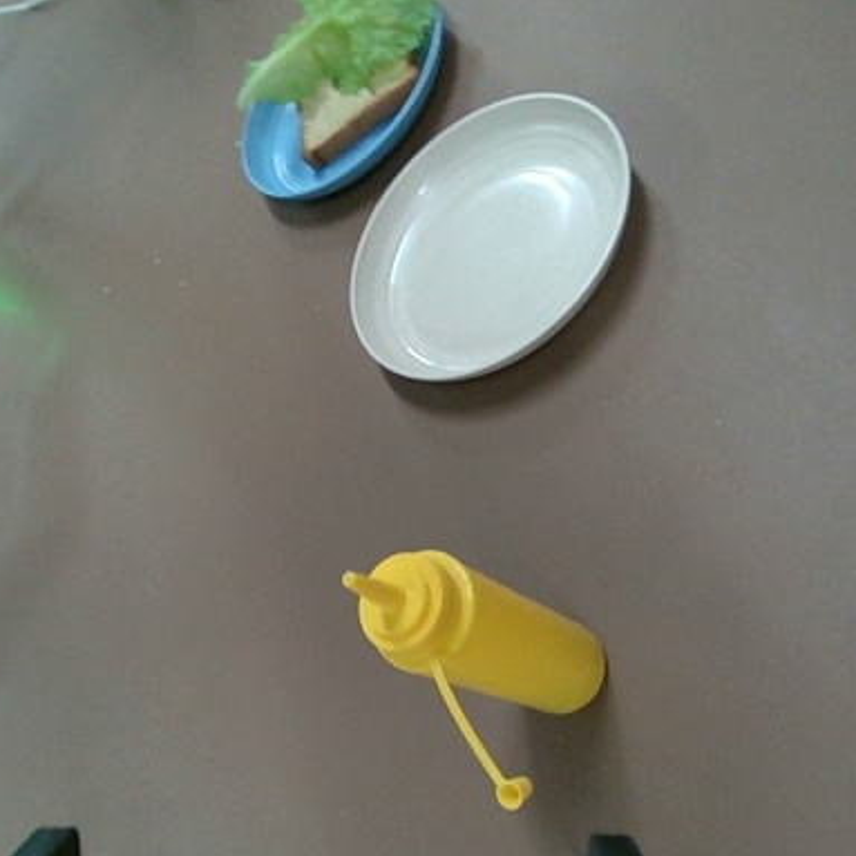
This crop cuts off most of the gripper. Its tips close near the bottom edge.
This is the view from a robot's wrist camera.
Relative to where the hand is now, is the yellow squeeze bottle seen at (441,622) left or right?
Right
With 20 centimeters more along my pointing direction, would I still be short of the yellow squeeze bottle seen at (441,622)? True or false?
False
